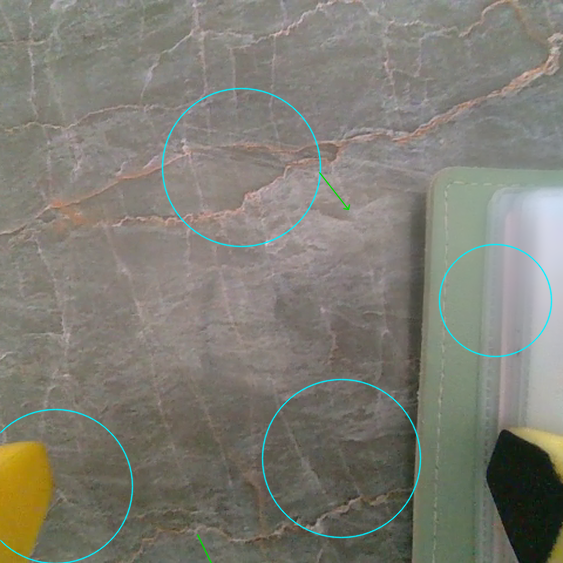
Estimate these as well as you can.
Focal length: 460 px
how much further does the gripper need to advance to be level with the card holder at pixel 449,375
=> About 15 mm
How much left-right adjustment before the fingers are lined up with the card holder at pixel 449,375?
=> 40 mm to the right
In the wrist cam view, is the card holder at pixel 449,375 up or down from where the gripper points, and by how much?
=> 8 mm up
